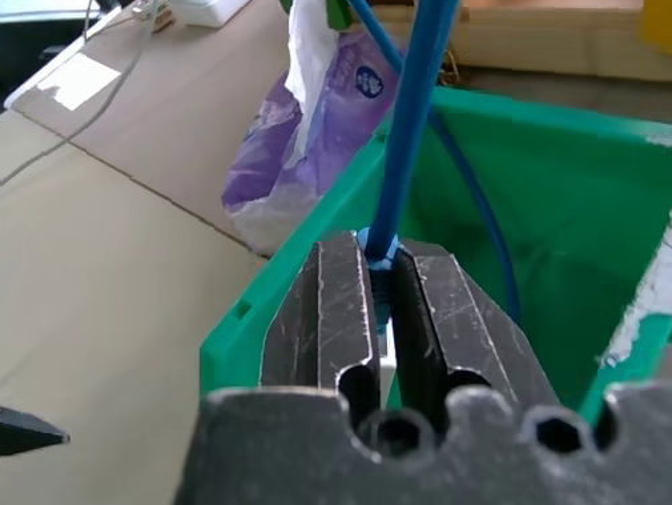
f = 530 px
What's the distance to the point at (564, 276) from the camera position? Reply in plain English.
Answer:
The z-distance from the camera to the point at (564, 276) is 218 mm.
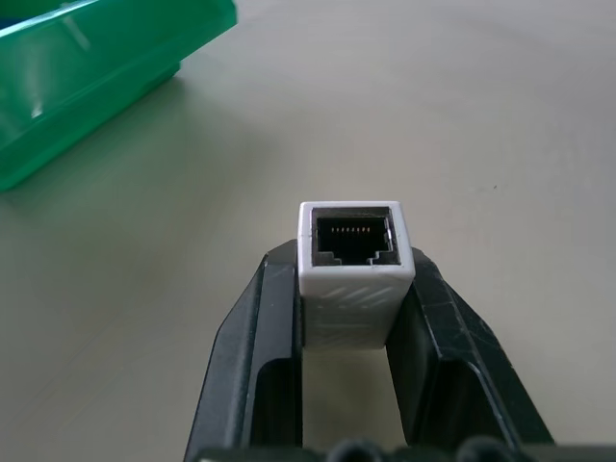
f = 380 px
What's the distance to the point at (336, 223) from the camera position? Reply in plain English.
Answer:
The z-distance from the camera to the point at (336, 223) is 76 mm.
